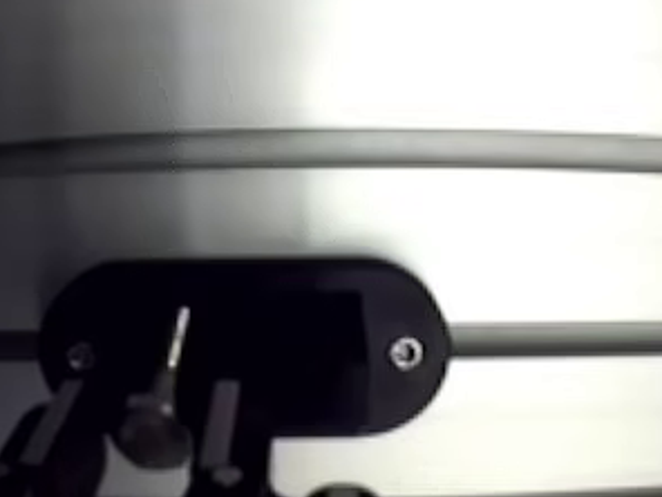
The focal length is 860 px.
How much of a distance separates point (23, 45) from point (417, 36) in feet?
0.321

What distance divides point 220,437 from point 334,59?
0.328 feet

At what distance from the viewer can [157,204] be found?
21.2 centimetres

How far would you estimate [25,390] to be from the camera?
221 millimetres

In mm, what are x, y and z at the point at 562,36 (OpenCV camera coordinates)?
(58, -54, 206)

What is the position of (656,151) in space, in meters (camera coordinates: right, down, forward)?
(0.087, -0.027, 0.219)

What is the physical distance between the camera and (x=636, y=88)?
20.9 cm

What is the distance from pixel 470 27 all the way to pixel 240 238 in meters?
0.078

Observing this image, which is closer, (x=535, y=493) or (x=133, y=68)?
(x=133, y=68)

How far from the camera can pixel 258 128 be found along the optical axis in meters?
0.209

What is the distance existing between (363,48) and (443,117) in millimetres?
26

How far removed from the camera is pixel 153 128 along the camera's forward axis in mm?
208

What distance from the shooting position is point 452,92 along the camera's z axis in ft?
0.683

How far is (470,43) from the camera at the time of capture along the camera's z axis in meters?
0.206

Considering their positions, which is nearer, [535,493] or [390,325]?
[390,325]

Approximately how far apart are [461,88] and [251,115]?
0.052 meters

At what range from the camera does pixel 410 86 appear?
207 mm

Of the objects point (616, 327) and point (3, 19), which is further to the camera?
point (616, 327)

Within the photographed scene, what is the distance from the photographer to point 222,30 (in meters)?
0.204

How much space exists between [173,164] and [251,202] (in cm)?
2.2

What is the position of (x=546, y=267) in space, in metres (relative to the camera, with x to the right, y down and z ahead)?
(0.056, 0.004, 0.217)
